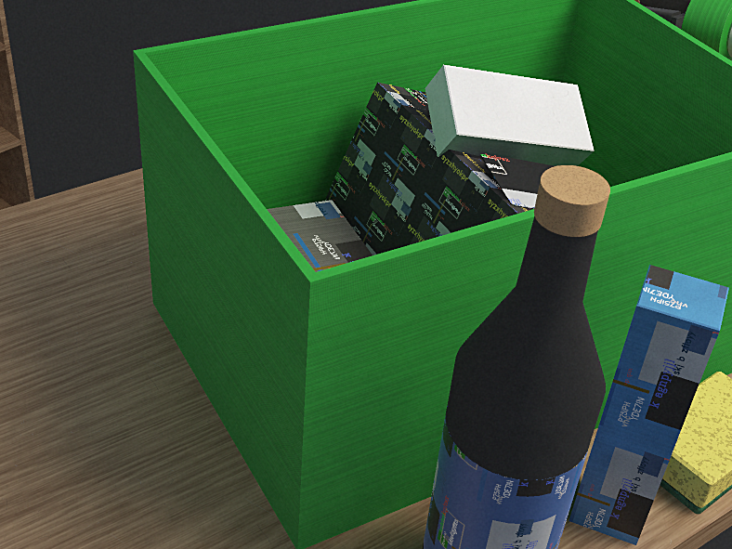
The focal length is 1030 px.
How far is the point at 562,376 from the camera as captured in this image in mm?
483

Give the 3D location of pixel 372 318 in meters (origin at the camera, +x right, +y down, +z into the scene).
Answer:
(0.003, 0.023, 0.548)

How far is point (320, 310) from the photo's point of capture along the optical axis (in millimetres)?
524

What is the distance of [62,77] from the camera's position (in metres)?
2.79

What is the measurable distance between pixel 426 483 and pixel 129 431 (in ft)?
0.68

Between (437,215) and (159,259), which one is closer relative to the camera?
(437,215)

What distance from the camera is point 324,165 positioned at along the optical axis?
81.3cm

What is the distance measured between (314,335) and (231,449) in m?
0.21

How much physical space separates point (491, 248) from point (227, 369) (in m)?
0.21

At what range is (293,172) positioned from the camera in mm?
801

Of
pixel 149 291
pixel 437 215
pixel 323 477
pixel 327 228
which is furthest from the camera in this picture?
pixel 149 291

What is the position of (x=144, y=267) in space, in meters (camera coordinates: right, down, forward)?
(-0.182, -0.005, 0.851)

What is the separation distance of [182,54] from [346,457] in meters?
0.29

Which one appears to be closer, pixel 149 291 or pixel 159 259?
pixel 159 259

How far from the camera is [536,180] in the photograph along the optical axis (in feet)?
2.27

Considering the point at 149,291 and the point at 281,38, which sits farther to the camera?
the point at 149,291

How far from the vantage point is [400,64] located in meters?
0.79

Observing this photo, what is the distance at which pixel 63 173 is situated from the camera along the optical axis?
2446mm

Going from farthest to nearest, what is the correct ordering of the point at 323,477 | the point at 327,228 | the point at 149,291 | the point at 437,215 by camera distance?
the point at 149,291 → the point at 327,228 → the point at 437,215 → the point at 323,477

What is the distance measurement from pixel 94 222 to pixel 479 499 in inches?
19.43

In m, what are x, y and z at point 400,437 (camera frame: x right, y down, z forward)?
(0.021, 0.100, 0.629)

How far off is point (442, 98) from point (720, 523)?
0.35m

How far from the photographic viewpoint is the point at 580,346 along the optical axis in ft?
1.59
